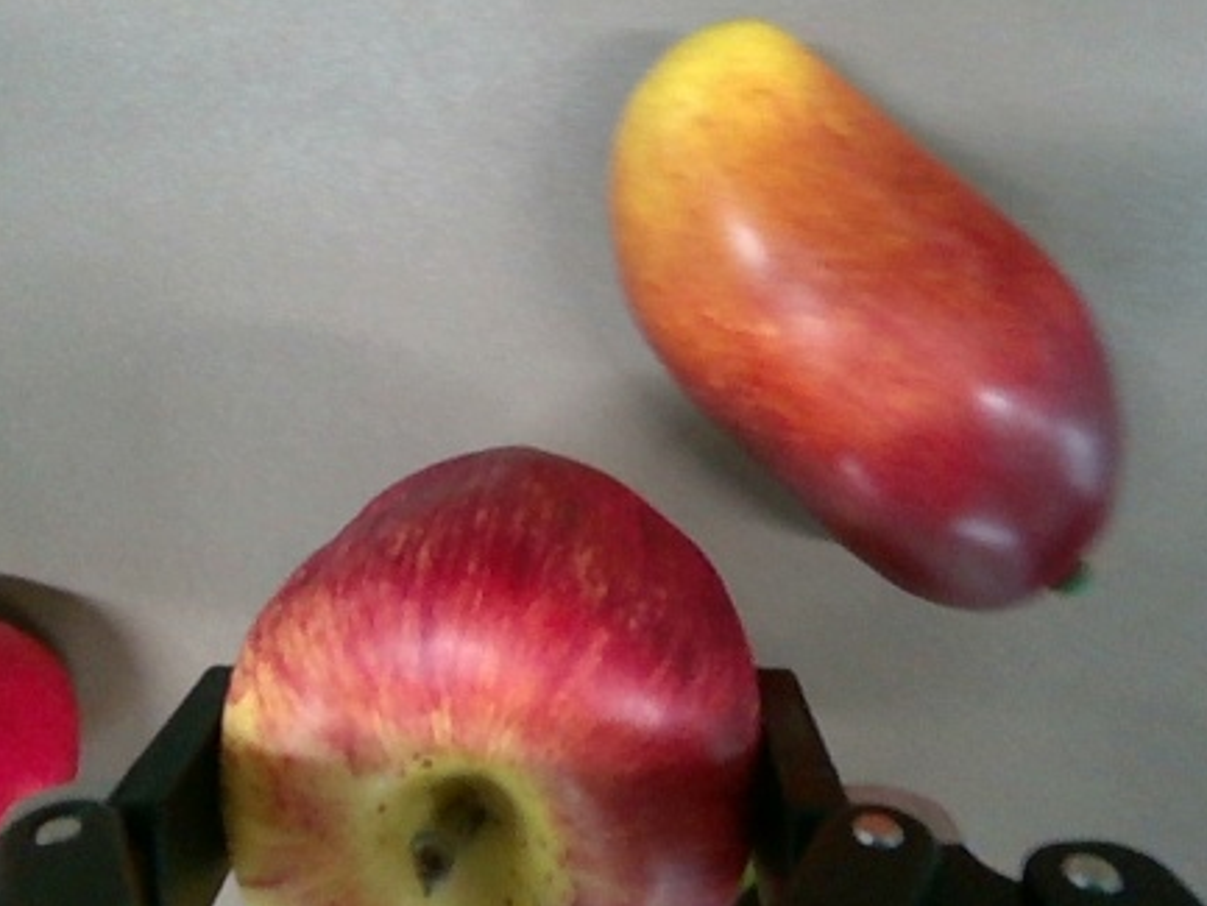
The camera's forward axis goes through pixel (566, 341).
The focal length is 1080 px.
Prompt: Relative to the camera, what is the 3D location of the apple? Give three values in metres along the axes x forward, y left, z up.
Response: (0.123, 0.009, -0.044)

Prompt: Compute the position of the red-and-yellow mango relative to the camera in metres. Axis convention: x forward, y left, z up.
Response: (0.178, -0.049, 0.005)

